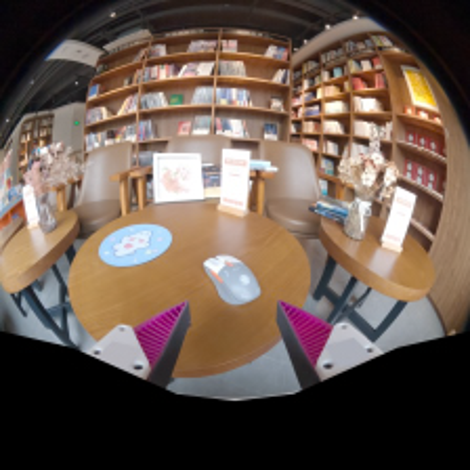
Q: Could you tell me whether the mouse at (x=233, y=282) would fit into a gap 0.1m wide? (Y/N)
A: Y.
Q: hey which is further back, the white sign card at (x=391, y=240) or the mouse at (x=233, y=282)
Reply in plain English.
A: Of the white sign card at (x=391, y=240) and the mouse at (x=233, y=282), the more remote from the camera is the white sign card.
